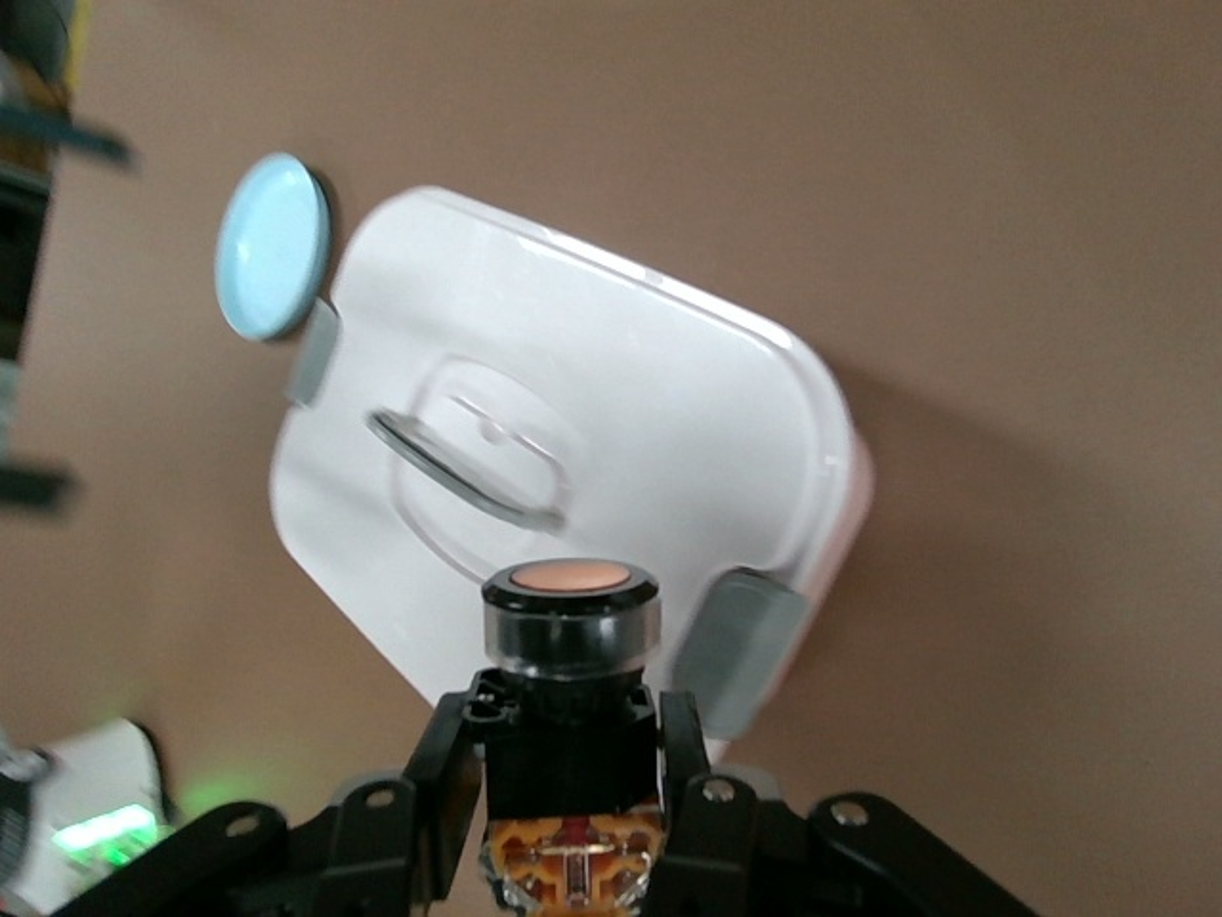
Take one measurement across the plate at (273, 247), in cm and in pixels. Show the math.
Real size ≈ 19.3 cm
Edge pixels: (273, 155), (273, 337)
Size in the image = 337 - 155 = 182 px
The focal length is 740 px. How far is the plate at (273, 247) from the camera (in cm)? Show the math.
Depth = focal length · real size / size in the image = 740 · 19.3 / 182 = 78.5 cm
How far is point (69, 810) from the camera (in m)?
0.737
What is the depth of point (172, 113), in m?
0.945
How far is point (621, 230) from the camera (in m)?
0.520
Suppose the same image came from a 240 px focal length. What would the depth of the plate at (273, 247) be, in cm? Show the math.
Depth = focal length · real size / size in the image = 240 · 19.3 / 182 = 25.5 cm
